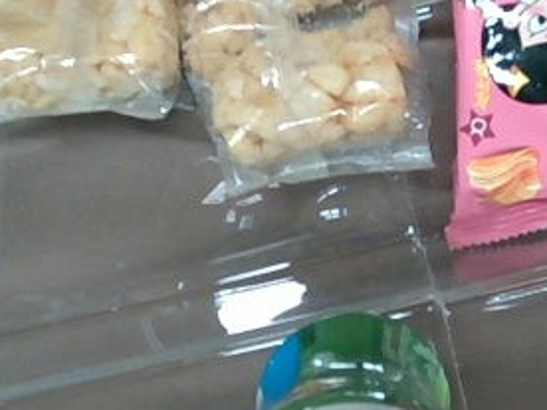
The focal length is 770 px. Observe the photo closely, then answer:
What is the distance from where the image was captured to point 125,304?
11.79 inches

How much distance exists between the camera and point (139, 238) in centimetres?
29.6

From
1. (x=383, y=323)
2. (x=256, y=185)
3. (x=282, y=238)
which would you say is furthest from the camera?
(x=282, y=238)

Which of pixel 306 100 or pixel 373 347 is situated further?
pixel 306 100

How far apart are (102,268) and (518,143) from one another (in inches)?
6.46

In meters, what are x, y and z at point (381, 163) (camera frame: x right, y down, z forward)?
(0.034, -0.013, 0.235)

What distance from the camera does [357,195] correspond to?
28.2cm

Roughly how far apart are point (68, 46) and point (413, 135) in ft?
0.358

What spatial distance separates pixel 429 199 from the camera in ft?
0.907

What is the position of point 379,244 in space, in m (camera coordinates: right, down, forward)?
(0.040, 0.015, 0.284)

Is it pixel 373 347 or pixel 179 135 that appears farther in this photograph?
pixel 179 135

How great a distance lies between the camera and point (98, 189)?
29.5cm

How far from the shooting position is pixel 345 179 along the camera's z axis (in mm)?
282

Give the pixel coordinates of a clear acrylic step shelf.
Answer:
(125, 302)

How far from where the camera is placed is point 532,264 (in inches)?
9.22

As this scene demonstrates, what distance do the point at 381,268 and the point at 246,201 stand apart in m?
0.056

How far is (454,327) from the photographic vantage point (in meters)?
0.287

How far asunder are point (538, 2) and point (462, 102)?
0.113 feet
